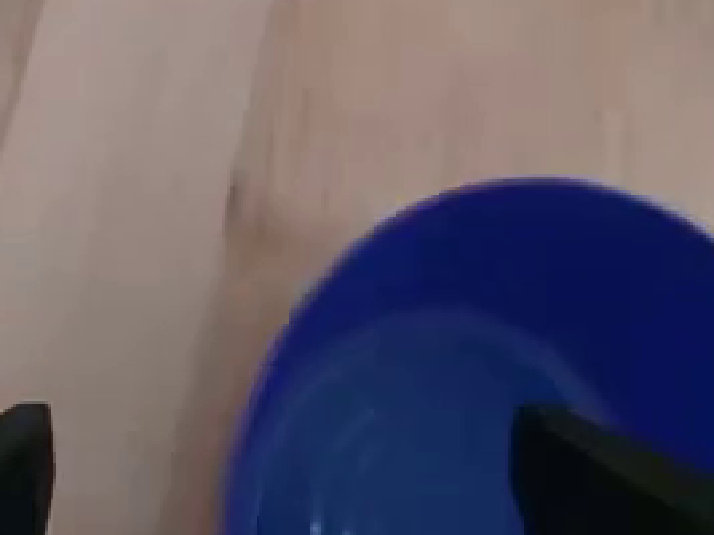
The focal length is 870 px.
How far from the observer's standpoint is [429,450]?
194 millimetres

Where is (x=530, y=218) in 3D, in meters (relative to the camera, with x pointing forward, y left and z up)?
(0.183, -0.034, 0.010)

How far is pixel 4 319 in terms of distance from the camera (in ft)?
0.520

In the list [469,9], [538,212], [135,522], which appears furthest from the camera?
[469,9]

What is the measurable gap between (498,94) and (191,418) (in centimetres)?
11.1

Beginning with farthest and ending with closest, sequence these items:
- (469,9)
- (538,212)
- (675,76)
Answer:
1. (675,76)
2. (469,9)
3. (538,212)

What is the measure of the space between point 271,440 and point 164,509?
2.6 centimetres

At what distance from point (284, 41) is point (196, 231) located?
5.1cm

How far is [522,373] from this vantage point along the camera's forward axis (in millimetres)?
208

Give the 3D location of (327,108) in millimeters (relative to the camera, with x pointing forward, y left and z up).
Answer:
(200, 7, 36)

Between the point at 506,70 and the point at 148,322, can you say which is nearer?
the point at 148,322

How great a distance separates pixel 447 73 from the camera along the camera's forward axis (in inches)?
8.55

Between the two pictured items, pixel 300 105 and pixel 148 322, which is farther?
pixel 300 105

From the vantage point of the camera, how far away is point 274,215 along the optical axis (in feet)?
0.620

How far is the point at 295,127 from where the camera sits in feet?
0.642

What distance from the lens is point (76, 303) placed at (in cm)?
16.5

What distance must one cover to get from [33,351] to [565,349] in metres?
0.118

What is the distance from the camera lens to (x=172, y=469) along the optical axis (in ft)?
0.549

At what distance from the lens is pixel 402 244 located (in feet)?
0.582

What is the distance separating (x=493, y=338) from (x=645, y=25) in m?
0.102

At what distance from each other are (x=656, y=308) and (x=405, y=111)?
0.231 feet

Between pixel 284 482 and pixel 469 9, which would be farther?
pixel 469 9

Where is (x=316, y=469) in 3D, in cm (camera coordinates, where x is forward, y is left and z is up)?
(18.2, 0.9, -4.2)
